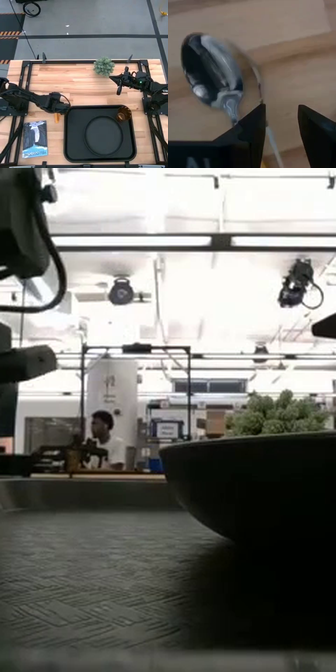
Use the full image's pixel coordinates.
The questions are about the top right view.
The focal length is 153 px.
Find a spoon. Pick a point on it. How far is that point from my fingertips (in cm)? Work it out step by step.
Where the fingertips would meet: at (284, 112), depth ~ 11.0 cm
Spoon: at (212, 82), depth ~ 11.8 cm
Ahead = object depth - fingertip depth = 11.8 - 11.0 = 0.8 cm
Right of the fingertips ~ -5.5 cm
Down from the fingertips ~ -2.2 cm
Distance = sqrt(ahead**2 + right**2 + down**2) = sqrt(0.8**2 + (-5.5)**2 + (-2.2)**2) = 6.0 cm
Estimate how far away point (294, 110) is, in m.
0.13
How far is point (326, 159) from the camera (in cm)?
6.6
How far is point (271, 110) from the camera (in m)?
0.13
